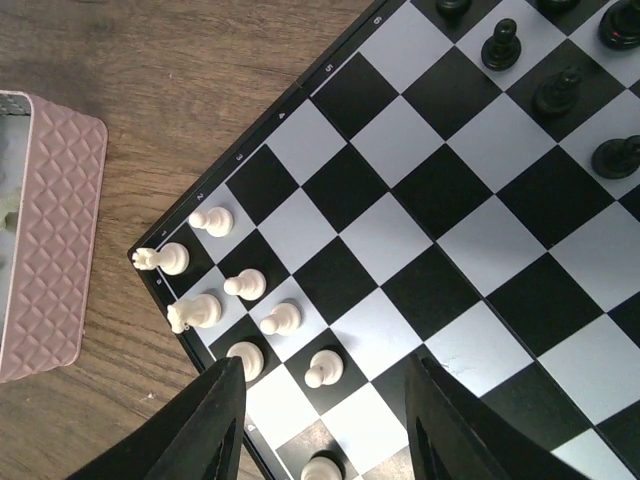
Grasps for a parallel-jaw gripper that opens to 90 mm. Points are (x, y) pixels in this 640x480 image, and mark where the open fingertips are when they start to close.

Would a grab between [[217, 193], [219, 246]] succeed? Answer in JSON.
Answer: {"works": true}

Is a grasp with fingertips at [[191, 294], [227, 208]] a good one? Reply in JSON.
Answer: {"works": false, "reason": "blocked"}

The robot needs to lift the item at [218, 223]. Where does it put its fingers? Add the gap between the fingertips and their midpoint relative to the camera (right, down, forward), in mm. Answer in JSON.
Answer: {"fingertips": [[202, 266], [233, 176]], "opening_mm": 50, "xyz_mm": [-53, -10, 205]}

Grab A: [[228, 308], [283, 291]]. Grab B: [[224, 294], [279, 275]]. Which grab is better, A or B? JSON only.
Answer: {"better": "B", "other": "blocked"}

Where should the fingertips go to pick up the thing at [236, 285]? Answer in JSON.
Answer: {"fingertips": [[241, 309], [259, 260]]}

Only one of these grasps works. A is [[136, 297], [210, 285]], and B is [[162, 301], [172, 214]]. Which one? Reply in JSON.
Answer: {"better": "B", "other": "slips"}

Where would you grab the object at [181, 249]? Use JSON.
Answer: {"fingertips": [[130, 262], [211, 254]]}

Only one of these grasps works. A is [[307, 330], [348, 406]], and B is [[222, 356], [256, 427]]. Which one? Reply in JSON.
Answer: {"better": "A", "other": "misses"}

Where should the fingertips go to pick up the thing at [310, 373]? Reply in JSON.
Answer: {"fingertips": [[300, 384], [350, 352]]}

